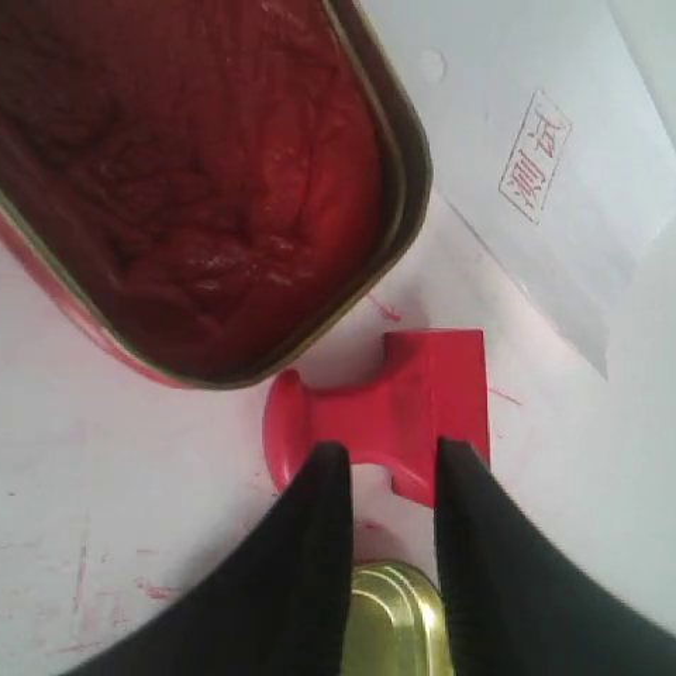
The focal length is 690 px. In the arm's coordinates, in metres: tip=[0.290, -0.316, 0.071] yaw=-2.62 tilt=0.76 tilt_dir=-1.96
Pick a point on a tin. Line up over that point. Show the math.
Tin: pixel (189, 185)
Going straight down, the gripper lands at: (277, 463)
Gap right in the image: about -0.024 m
Gap up in the image: about 0.056 m
Image right, in the arm's axes = (cos(yaw), sin(yaw)) = (cos(-2.62), sin(-2.62)) = (-0.867, -0.498)
Image up, in the arm's axes = (-sin(yaw), cos(yaw)) = (0.498, -0.867)
Move = gap right * image right + gap up * image up = -0.024 * (-0.867, -0.498) + 0.056 * (0.498, -0.867) = (0.049, -0.037) m
New position = tip + move = (0.290, -0.316) + (0.049, -0.037) = (0.339, -0.353) m
Length of the move = sqrt(0.049^2 + (-0.037)^2) = 0.061 m
Lined up before the move (within 0.02 m)? 0.061 >= 0.02, so no
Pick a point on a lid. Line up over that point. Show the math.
Lid: pixel (392, 620)
Going straight down, the gripper lands at: (277, 463)
Gap right in the image: about 0.035 m
Gap up in the image: about -0.042 m
Image right, in the arm's axes = (cos(yaw), sin(yaw)) = (cos(-2.62), sin(-2.62)) = (-0.867, -0.498)
Image up, in the arm's axes = (-sin(yaw), cos(yaw)) = (0.498, -0.867)
Move = gap right * image right + gap up * image up = 0.035 * (-0.867, -0.498) + (-0.042) * (0.498, -0.867) = (-0.051, 0.019) m
New position = tip + move = (0.290, -0.316) + (-0.051, 0.019) = (0.239, -0.297) m
Length of the move = sqrt((-0.051)^2 + 0.019^2) = 0.054 m
Lined up before the move (within 0.02 m)? 0.054 >= 0.02, so no
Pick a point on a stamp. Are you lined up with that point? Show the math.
Stamp: pixel (406, 396)
Going straight down, the gripper lands at: (277, 463)
Gap right in the image: about 0.026 m
Gap up in the image: about 0.014 m
Image right, in the arm's axes = (cos(yaw), sin(yaw)) = (cos(-2.62), sin(-2.62)) = (-0.867, -0.498)
Image up, in the arm's axes = (-sin(yaw), cos(yaw)) = (0.498, -0.867)
Move = gap right * image right + gap up * image up = 0.026 * (-0.867, -0.498) + 0.014 * (0.498, -0.867) = (-0.016, -0.025) m
New position = tip + move = (0.290, -0.316) + (-0.016, -0.025) = (0.274, -0.341) m
Length of the move = sqrt((-0.016)^2 + (-0.025)^2) = 0.030 m
Lined up (within 0.02 m)? 0.030 >= 0.02, so no
